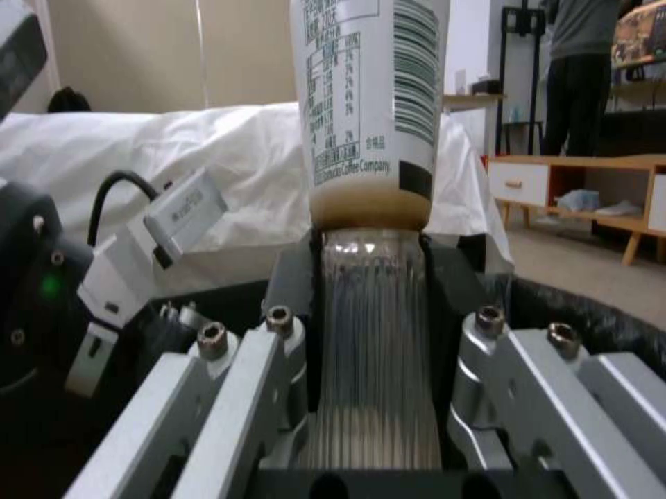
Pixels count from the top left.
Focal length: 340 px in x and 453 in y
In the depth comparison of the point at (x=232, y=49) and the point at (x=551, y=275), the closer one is the point at (x=551, y=275).
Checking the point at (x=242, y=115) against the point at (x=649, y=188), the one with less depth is the point at (x=242, y=115).
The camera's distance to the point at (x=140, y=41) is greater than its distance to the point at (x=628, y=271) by 1.5 m.
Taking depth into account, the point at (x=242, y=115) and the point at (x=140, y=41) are 3.2 m apart.
